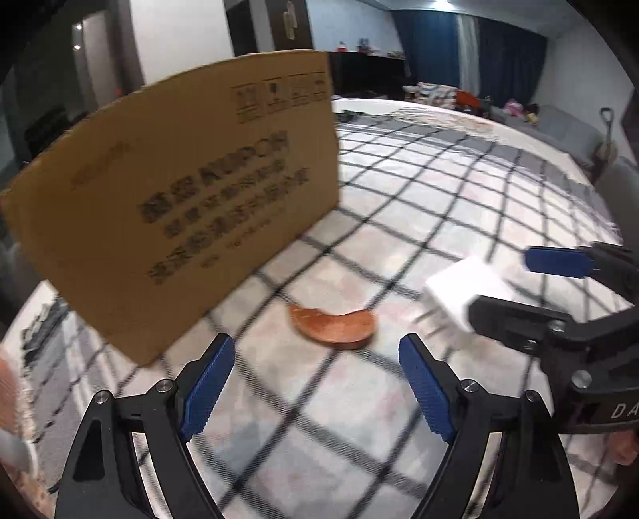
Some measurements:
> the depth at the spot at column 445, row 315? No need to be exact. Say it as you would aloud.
Twelve centimetres
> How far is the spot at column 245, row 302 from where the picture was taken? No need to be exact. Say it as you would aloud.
Seventeen centimetres
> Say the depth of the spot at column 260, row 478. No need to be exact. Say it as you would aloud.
Nine centimetres
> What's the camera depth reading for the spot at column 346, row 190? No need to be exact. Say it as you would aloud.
Twenty-six centimetres
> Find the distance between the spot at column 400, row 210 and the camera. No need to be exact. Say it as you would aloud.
Twenty-two centimetres
